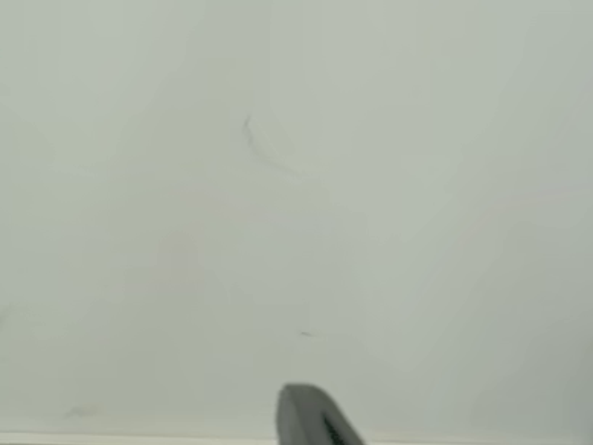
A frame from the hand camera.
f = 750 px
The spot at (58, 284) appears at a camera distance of 25 in.
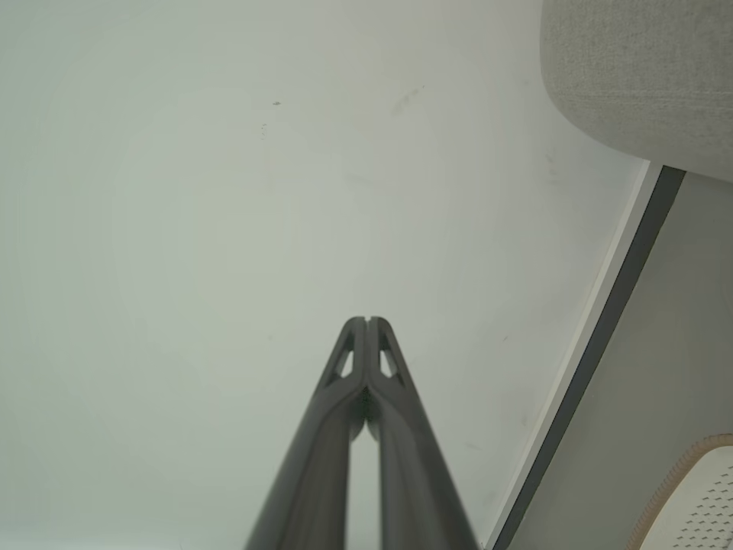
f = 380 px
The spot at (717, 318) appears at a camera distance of 19 in.
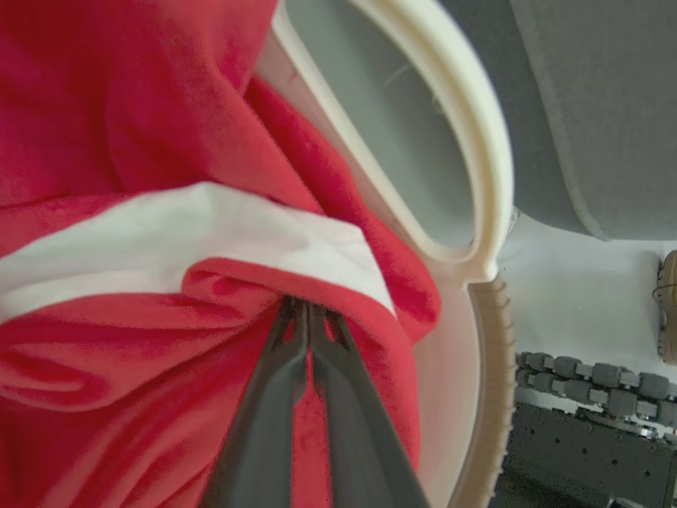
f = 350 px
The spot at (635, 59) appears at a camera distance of 8 in.
